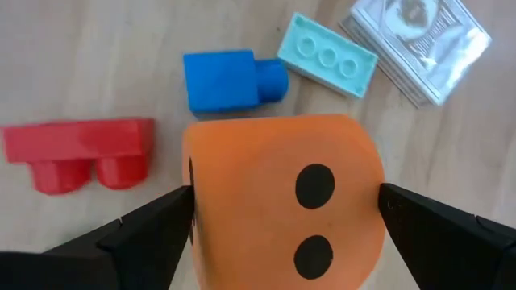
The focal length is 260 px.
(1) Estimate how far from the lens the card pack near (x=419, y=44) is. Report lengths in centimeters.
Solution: 17.6 cm.
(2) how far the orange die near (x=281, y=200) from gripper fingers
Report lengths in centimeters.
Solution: 1.2 cm.
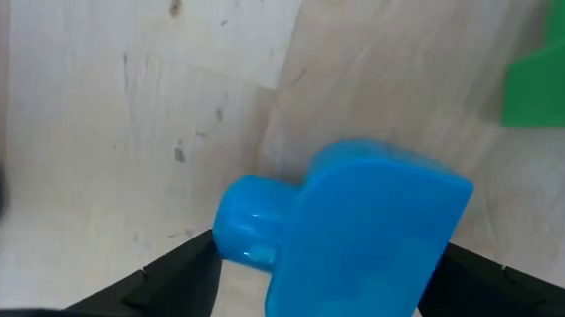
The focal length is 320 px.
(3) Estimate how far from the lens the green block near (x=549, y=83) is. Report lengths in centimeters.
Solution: 7.5 cm.
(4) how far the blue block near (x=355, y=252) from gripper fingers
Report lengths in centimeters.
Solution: 3.3 cm.
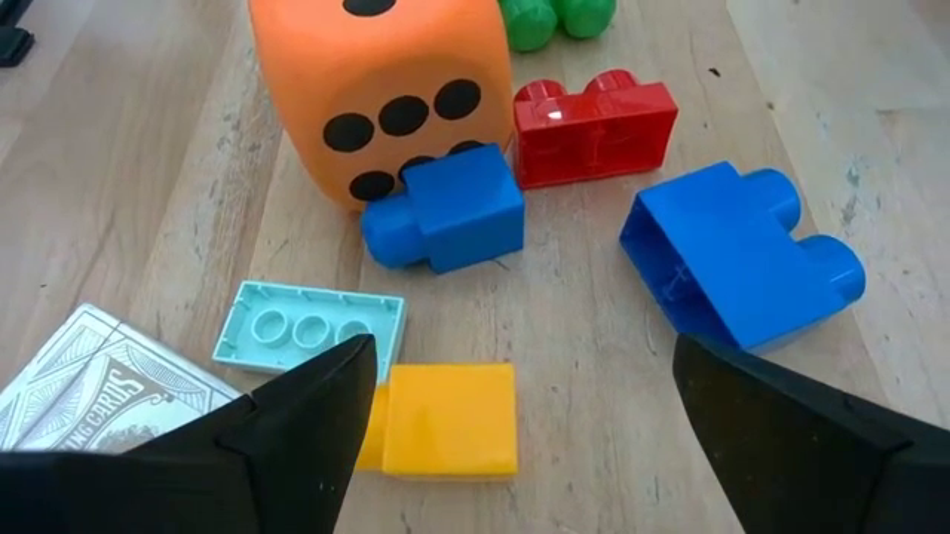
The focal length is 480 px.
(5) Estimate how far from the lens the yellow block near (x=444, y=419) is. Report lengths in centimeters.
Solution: 13.7 cm.
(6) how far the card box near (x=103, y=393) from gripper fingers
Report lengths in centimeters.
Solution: 14.7 cm.
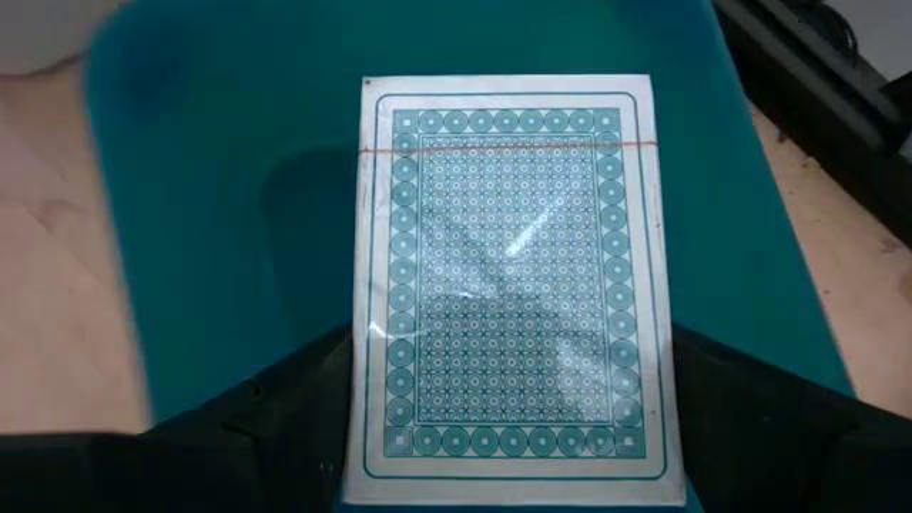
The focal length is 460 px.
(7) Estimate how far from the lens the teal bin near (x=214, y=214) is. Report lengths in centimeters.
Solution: 14.7 cm.
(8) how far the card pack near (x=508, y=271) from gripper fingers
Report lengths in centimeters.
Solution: 2.1 cm.
